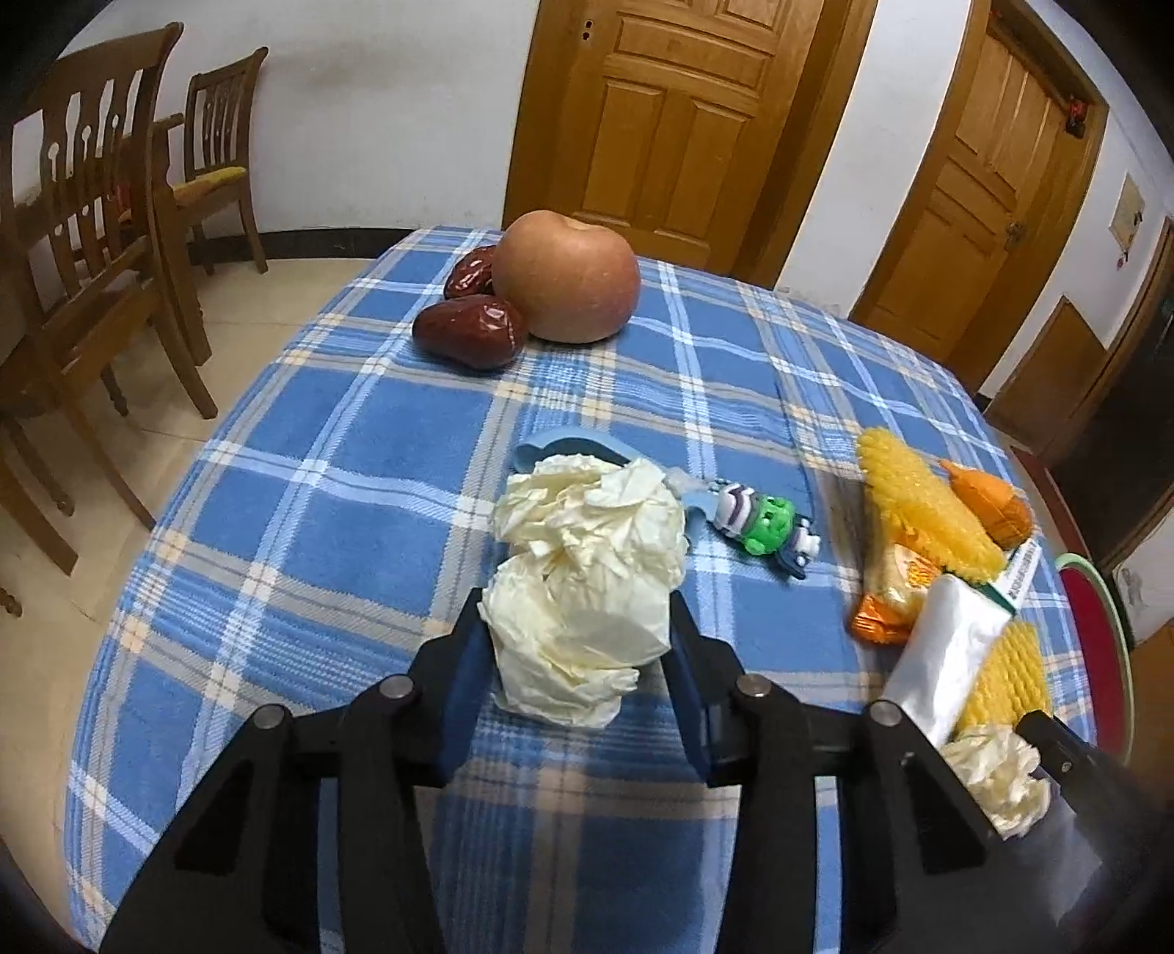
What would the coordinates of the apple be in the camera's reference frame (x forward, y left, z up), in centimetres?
(18.8, 0.7, 9.2)
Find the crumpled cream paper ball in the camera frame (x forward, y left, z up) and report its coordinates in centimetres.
(9.5, -0.1, -2.0)
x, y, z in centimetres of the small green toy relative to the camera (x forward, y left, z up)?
(15.1, -6.6, -1.3)
